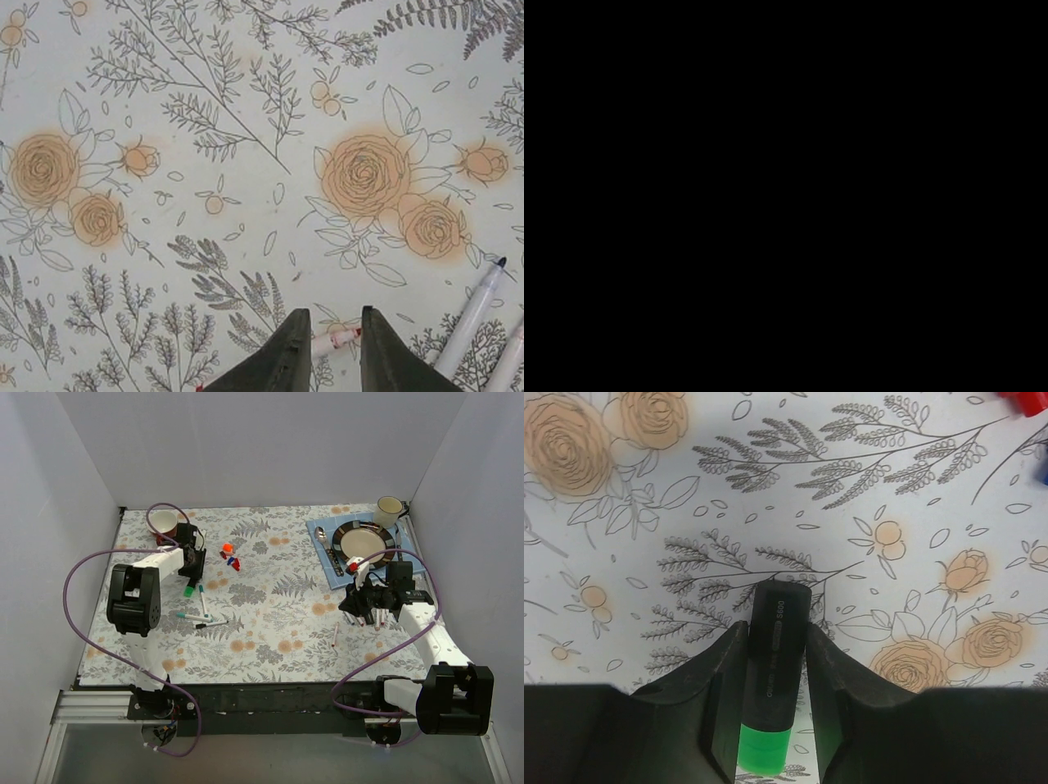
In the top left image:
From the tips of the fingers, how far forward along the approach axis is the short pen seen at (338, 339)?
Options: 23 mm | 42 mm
42 mm
